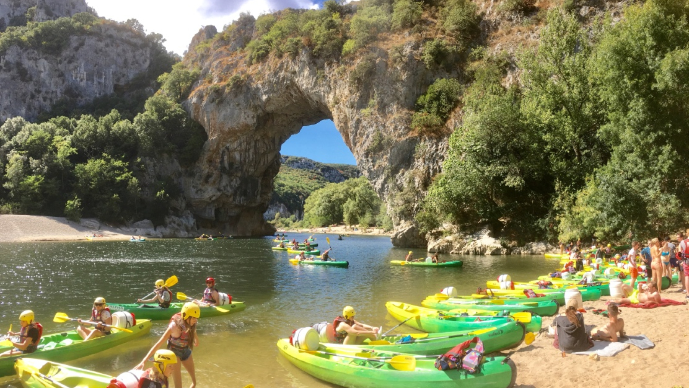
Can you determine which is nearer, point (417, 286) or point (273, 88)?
point (417, 286)

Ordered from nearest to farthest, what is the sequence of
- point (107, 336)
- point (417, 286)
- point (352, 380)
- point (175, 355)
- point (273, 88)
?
point (175, 355) < point (352, 380) < point (107, 336) < point (417, 286) < point (273, 88)

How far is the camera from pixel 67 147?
171 feet

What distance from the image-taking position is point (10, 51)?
64812 millimetres

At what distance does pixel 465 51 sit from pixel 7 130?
2160 inches

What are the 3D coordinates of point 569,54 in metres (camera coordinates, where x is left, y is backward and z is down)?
(-15.10, -28.64, -9.34)

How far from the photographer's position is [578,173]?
27.7 meters

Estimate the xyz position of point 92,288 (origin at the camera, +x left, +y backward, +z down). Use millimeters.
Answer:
(10248, -17344, 3831)

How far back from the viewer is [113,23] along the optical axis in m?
72.2

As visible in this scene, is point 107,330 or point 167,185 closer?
point 107,330

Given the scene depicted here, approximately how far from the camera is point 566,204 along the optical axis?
26797 mm

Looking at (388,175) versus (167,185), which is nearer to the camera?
(388,175)

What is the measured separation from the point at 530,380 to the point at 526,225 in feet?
83.3

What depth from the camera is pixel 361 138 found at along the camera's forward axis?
132 feet

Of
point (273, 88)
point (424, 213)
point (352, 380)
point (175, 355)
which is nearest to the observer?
point (175, 355)

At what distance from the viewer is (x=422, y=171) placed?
36.8 meters

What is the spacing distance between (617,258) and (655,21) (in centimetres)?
1181

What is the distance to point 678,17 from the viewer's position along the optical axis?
850 inches

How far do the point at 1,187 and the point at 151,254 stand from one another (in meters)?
31.3

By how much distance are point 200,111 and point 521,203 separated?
41.7 meters

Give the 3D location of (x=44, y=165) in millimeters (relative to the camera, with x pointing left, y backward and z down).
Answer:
(35101, -49781, -3347)

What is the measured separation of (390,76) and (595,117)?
694 inches

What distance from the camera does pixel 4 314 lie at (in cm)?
1262
